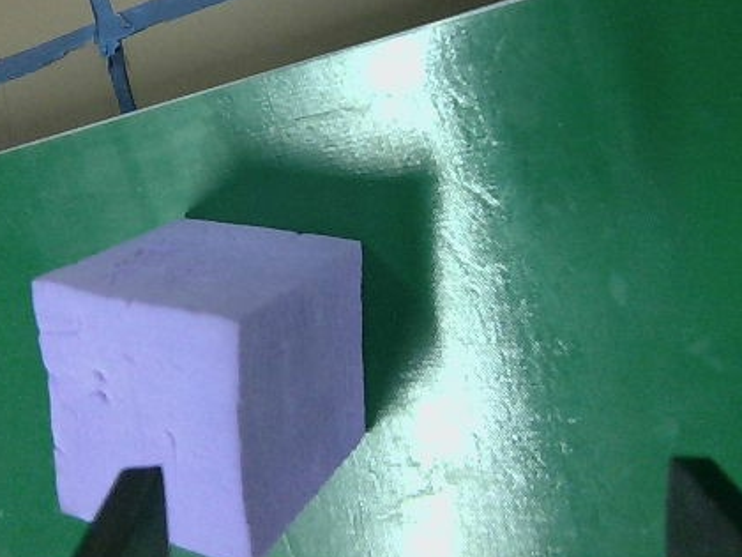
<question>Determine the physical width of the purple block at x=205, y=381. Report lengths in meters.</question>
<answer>It's about 0.080 meters across.</answer>
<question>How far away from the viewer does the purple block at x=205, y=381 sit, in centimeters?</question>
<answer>Around 17.7 centimeters.</answer>
